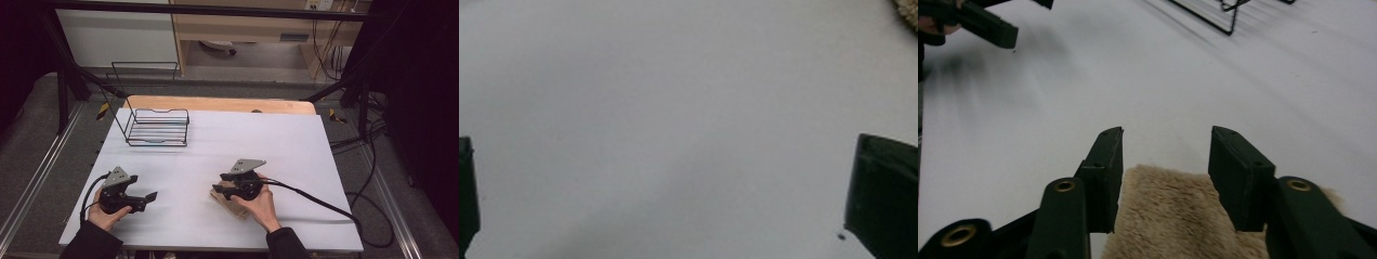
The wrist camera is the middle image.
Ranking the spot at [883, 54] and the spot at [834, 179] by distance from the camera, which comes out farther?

the spot at [883, 54]

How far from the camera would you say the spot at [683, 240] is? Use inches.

approx. 5.7 in

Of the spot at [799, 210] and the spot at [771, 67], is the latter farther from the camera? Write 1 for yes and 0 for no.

1

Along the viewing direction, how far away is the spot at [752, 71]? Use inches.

approx. 7.8 in

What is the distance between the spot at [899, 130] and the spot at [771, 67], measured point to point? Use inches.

approx. 2.3 in

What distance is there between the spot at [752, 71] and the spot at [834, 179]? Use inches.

approx. 2.3 in

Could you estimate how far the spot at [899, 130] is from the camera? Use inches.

approx. 7.7 in

